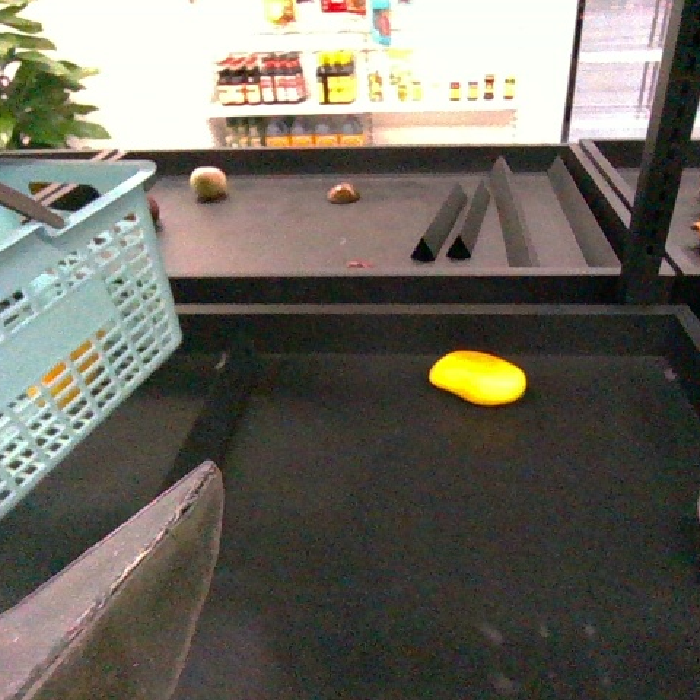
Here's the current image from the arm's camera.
> How far forward must the end effector still travel before its fingertips draw level with the basket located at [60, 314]? A rough figure will do. Say it as you would aloud.
Thirty-three centimetres.
> Measure the sideways offset of the basket from the jaws. A rough figure will do. Say it as you would aloud.
Twenty-eight centimetres to the left.
